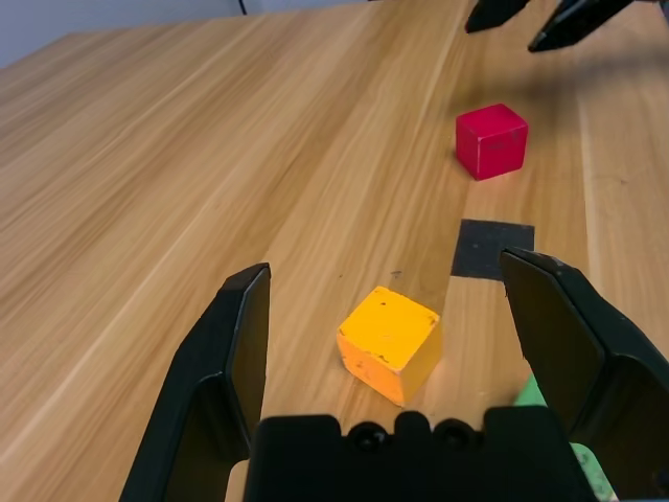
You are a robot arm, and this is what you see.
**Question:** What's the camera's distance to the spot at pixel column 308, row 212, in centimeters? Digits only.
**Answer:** 34.3

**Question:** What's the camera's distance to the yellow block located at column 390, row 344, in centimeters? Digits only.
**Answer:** 19.9

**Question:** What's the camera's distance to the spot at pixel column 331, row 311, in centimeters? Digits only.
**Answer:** 26.7

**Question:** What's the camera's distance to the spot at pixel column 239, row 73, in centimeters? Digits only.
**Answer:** 58.5

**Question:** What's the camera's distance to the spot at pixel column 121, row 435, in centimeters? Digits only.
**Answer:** 22.9

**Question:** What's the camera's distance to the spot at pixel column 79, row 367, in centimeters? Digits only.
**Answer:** 26.7

